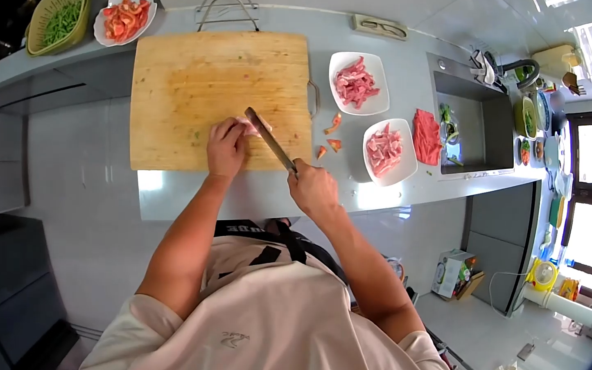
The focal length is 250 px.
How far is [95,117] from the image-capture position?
4.097 feet

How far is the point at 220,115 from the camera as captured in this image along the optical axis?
21.90 inches

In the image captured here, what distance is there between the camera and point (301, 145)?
0.614 m

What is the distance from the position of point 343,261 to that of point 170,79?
56.0 centimetres

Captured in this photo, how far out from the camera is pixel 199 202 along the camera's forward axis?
45.4 cm

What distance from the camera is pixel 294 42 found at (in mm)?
579

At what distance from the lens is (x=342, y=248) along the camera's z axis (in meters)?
0.429

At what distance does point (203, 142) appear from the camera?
555 mm

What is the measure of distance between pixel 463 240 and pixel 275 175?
197.9 cm

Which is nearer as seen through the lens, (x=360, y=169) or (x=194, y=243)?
(x=194, y=243)

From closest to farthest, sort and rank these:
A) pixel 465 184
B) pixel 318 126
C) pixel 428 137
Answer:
pixel 318 126
pixel 428 137
pixel 465 184

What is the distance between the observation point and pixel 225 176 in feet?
1.682

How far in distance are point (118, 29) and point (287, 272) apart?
2.323 feet

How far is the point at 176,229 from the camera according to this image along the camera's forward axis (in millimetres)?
371

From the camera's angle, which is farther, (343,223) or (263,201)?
(263,201)

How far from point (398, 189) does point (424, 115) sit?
5.797ft

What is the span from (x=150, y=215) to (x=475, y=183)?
2190 millimetres

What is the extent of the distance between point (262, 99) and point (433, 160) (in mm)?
563

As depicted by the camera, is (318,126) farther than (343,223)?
Yes

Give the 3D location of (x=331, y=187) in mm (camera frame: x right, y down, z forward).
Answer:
(69, 5, 483)

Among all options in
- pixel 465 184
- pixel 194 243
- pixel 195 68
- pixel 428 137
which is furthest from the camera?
pixel 465 184

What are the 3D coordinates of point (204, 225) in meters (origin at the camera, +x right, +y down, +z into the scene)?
(-0.157, 0.071, 0.411)

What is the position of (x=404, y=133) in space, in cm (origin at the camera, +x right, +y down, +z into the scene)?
(30.8, -13.8, 65.3)
